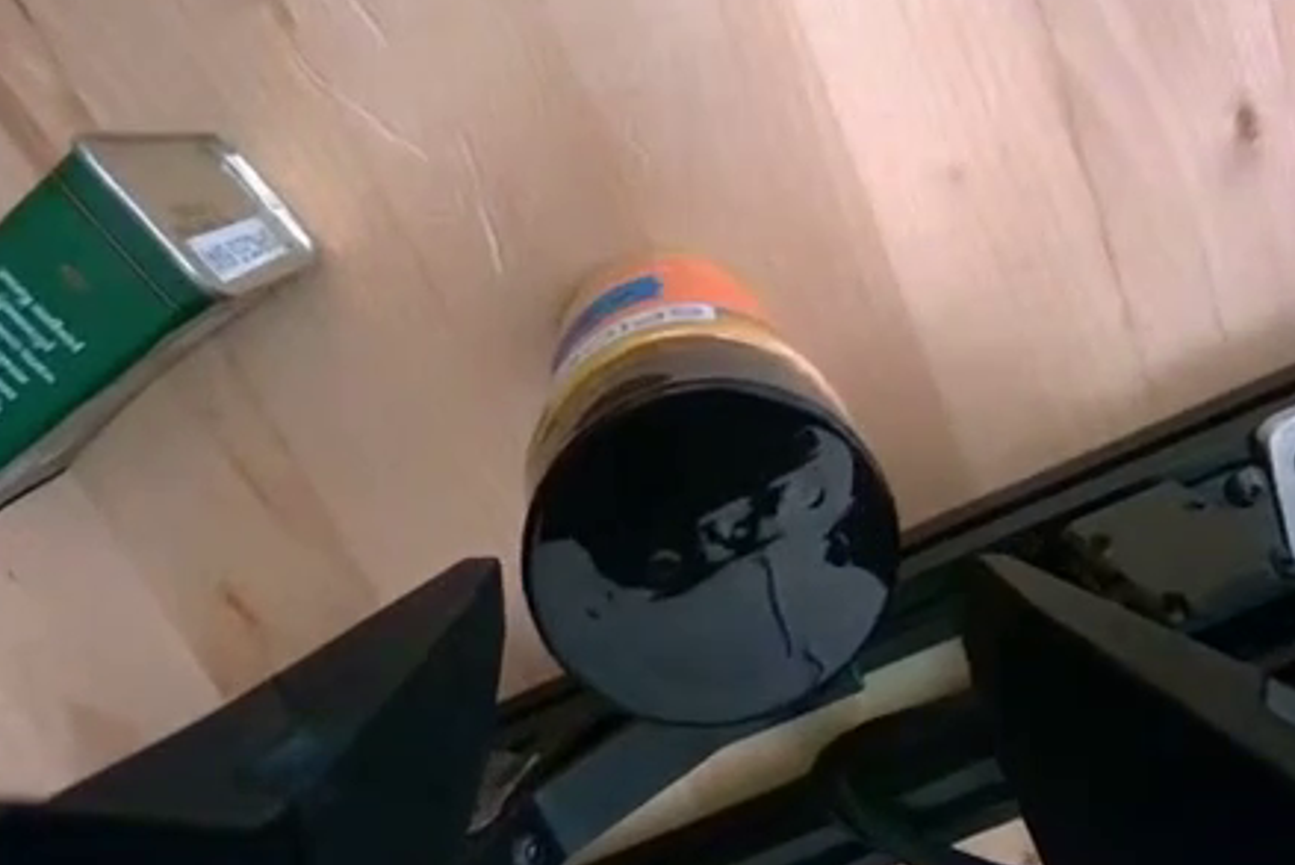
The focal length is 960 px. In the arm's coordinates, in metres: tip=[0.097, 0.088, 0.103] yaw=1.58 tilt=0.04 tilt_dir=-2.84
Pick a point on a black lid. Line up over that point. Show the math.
Black lid: at (703, 509)
Spot straight below the gripper: (746, 585)
Offset right in the image ~ -0.005 m
Offset up in the image ~ 0.009 m
Image right, in the arm's axes = (cos(yaw), sin(yaw)) = (cos(1.58), sin(1.58)) = (-0.009, 1.000)
Image up, in the arm's axes = (-sin(yaw), cos(yaw)) = (-1.000, -0.009)
Move = offset right * image right + offset up * image up = -0.005 * (-0.009, 1.000) + 0.009 * (-1.000, -0.009) = (-0.009, -0.005) m
Target = tip + move = (0.097, 0.088) + (-0.009, -0.005) = (0.088, 0.083) m
Distance to move = sqrt((-0.009)**2 + (-0.005)**2) = 0.010 m
Lined up already (within 0.02 m)? 0.010 < 0.02, so yes
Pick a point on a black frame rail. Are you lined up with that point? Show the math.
Black frame rail: at (1137, 482)
Spot straight below the gripper: (746, 585)
Offset right in the image ~ 0.094 m
Offset up in the image ~ -0.023 m, after correcting for the viewing angle (in raw pixels, the point is above the landing spot)
Image right, in the arm's axes = (cos(yaw), sin(yaw)) = (cos(1.58), sin(1.58)) = (-0.009, 1.000)
Image up, in the arm's axes = (-sin(yaw), cos(yaw)) = (-1.000, -0.009)
Move = offset right * image right + offset up * image up = 0.094 * (-0.009, 1.000) + (-0.023) * (-1.000, -0.009) = (0.022, 0.094) m
Target = tip + move = (0.097, 0.088) + (0.022, 0.094) = (0.119, 0.182) m
Distance to move = sqrt(0.022**2 + 0.094**2) = 0.097 m
Lined up (within 0.02 m)? 0.097 >= 0.02, so no
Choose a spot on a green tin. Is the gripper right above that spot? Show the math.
Green tin: at (1, 349)
Spot straight below the gripper: (746, 585)
Offset right in the image ~ -0.115 m
Offset up in the image ~ 0.018 m
Image right, in the arm's axes = (cos(yaw), sin(yaw)) = (cos(1.58), sin(1.58)) = (-0.009, 1.000)
Image up, in the arm's axes = (-sin(yaw), cos(yaw)) = (-1.000, -0.009)
Move = offset right * image right + offset up * image up = -0.115 * (-0.009, 1.000) + 0.018 * (-1.000, -0.009) = (-0.017, -0.115) m
Target = tip + move = (0.097, 0.088) + (-0.017, -0.115) = (0.080, -0.027) m
Distance to move = sqrt((-0.017)**2 + (-0.115)**2) = 0.116 m
Lined up (within 0.02 m)? 0.116 >= 0.02, so no
